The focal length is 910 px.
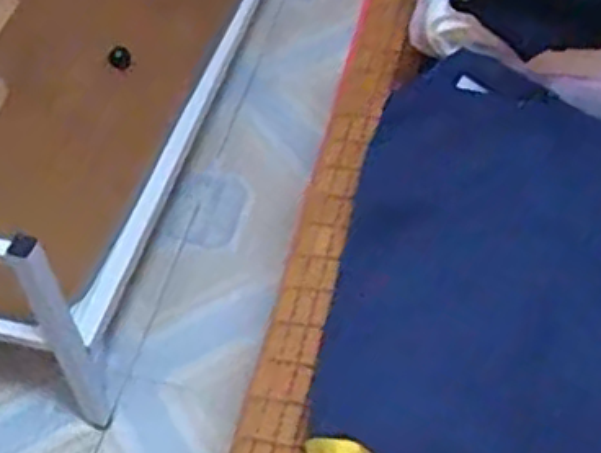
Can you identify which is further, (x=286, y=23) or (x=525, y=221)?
(x=286, y=23)

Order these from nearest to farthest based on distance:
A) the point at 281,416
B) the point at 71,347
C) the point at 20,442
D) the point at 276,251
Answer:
the point at 281,416 < the point at 71,347 < the point at 20,442 < the point at 276,251

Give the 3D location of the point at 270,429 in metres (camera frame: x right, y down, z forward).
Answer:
(-0.021, 0.140, 0.630)

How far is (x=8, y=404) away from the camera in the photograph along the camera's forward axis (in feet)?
3.99

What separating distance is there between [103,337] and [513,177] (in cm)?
74.2

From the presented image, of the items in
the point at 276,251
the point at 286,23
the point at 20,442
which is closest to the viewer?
the point at 20,442

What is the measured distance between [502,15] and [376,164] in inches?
6.21

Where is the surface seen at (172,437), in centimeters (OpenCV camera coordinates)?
(-16.7, 27.4, 118.7)

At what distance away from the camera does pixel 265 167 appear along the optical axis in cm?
143.6

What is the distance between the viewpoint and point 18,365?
4.070 feet

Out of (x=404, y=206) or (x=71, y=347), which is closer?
(x=404, y=206)

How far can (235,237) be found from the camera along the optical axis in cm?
135.6

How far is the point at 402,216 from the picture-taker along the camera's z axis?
698 mm

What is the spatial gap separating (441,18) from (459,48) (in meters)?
0.03

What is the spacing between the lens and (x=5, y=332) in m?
1.06

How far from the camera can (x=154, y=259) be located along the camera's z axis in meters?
1.34

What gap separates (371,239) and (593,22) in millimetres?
246

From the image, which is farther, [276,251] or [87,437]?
[276,251]

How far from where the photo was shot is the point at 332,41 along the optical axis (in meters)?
1.83

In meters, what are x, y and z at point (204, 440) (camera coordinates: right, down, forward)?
(-0.124, 0.278, 1.184)

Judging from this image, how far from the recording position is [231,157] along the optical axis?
1460 mm

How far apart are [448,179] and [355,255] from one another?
0.302 ft

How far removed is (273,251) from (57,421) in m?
0.38
